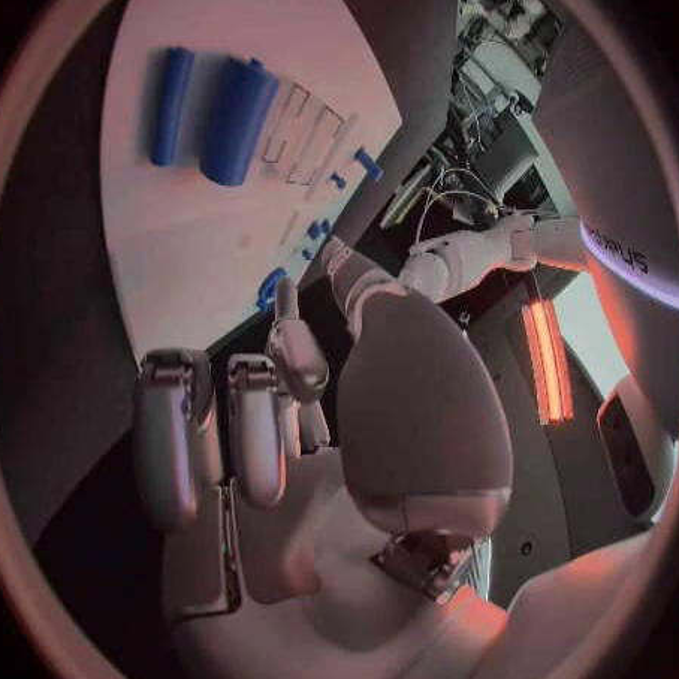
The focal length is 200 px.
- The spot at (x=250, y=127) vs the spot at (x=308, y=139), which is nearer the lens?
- the spot at (x=250, y=127)
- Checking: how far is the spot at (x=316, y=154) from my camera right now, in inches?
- 6.3 in
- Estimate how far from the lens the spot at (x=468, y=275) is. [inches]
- 14.4 in
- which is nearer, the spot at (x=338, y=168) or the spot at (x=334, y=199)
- the spot at (x=338, y=168)
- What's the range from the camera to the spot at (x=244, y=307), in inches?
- 13.0 in
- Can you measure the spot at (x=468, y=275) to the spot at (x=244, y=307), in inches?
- 17.6 in
